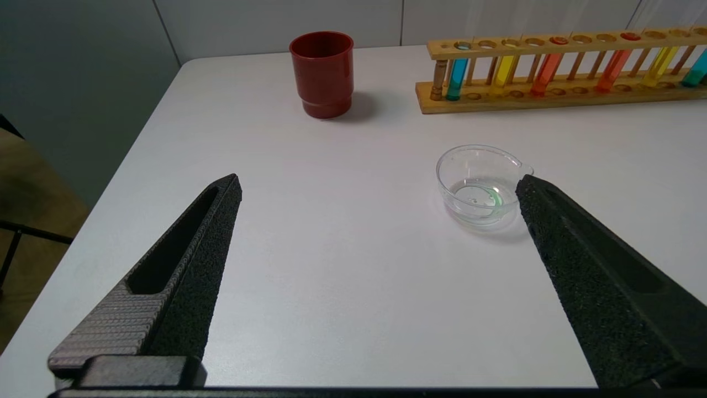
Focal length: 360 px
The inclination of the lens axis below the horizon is 48°.
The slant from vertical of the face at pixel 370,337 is 90°.
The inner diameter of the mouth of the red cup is 0.07 meters.
